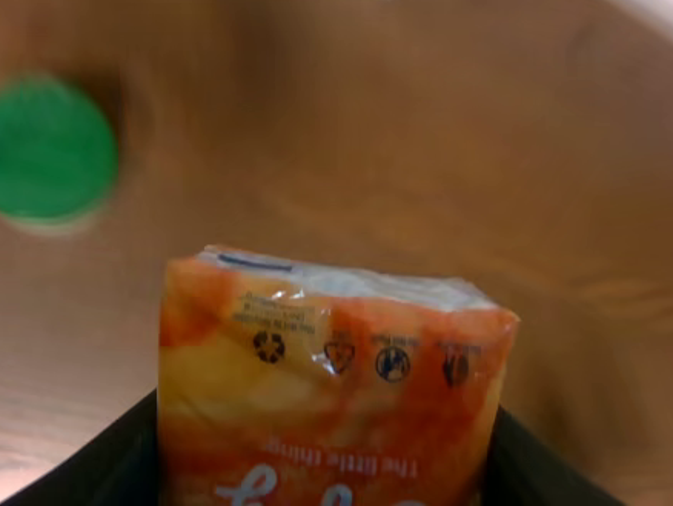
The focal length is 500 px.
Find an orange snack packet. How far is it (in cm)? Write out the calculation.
Pixel: (331, 383)
Opposite edges: (159, 376), (503, 376)
Apparent size = 503 - 159 = 344 px
Physical size ~ 4.8 cm
Depth = focal length * physical size / apparent size = 500 * 4.8 / 344 = 7.0 cm
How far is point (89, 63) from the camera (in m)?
0.31
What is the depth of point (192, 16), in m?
0.33
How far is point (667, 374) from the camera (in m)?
0.49
